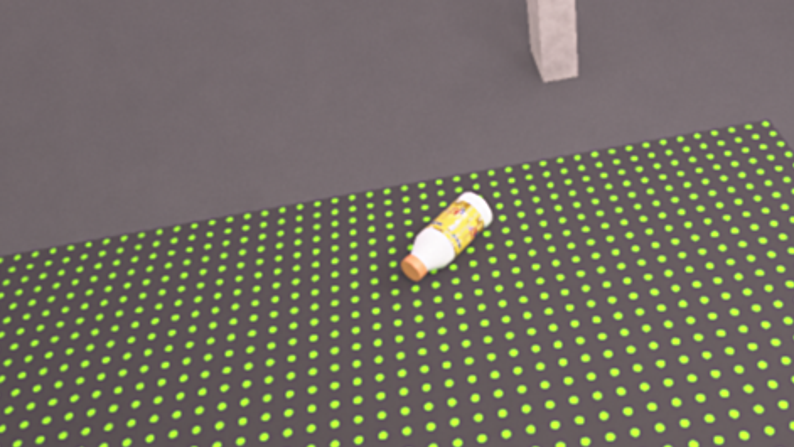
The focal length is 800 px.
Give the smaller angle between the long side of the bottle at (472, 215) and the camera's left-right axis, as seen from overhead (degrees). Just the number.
48

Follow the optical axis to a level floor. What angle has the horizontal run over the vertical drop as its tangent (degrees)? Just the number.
50

